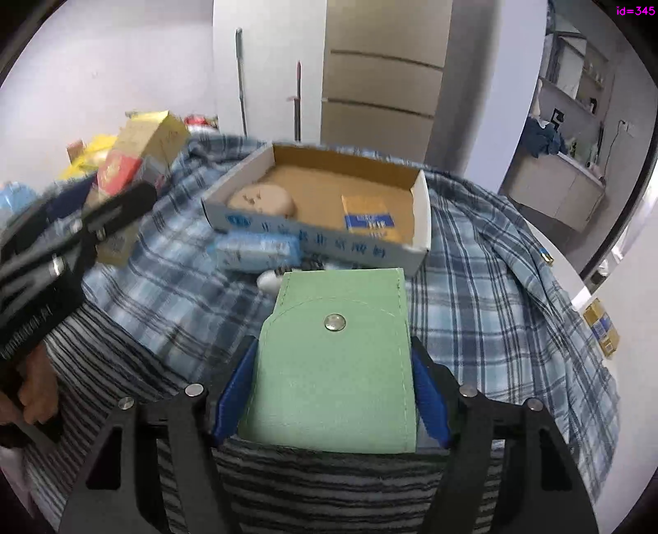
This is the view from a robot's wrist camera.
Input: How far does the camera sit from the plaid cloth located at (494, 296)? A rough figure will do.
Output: 24 cm.
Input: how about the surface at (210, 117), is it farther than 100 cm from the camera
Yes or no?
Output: Yes.
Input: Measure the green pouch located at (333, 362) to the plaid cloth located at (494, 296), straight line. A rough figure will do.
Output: 23 cm.
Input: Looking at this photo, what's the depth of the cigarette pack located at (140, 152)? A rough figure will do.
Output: 9 cm.
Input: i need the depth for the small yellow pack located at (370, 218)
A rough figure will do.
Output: 27 cm.
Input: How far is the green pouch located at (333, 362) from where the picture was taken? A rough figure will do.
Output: 10 cm.
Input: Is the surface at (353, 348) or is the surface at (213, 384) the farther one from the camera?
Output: The surface at (353, 348).
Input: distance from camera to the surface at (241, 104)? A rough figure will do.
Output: 145 cm.
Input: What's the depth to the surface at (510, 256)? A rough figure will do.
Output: 25 cm.
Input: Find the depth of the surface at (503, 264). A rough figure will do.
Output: 26 cm.
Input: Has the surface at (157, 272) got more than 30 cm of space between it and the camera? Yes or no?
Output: No.
